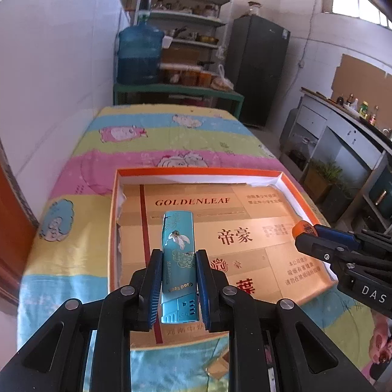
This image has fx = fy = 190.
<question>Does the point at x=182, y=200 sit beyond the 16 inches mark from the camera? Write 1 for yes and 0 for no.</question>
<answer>0</answer>
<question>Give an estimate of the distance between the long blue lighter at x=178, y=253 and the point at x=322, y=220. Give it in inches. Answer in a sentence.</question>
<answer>The estimated distance from the point at x=322, y=220 to the long blue lighter at x=178, y=253 is 12.9 inches.</answer>
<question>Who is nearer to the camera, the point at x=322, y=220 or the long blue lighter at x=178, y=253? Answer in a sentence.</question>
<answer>Out of the point at x=322, y=220 and the long blue lighter at x=178, y=253, closest to the camera is the long blue lighter at x=178, y=253.</answer>
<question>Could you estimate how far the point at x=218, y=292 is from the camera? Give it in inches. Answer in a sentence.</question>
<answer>Seen from the camera, the point at x=218, y=292 lies at a depth of 2.9 inches.</answer>
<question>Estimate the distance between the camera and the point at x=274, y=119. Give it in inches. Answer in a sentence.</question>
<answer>The point at x=274, y=119 lies at roughly 86.2 inches from the camera.</answer>
